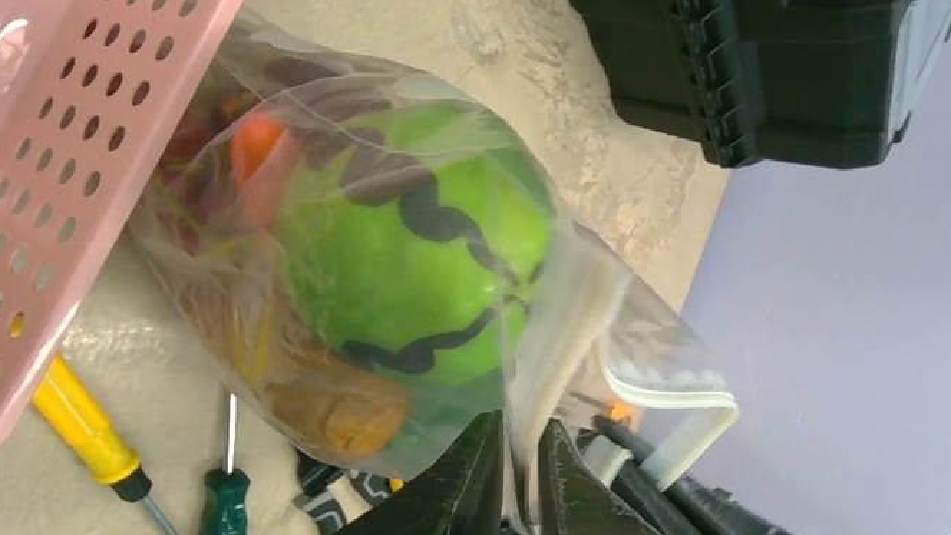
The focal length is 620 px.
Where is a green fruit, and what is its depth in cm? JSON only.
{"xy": [415, 215], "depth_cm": 15.2}
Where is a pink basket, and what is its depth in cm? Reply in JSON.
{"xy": [76, 53], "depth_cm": 19.9}
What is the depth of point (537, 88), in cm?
42.6
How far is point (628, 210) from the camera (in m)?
0.589
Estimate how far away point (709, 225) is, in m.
0.776
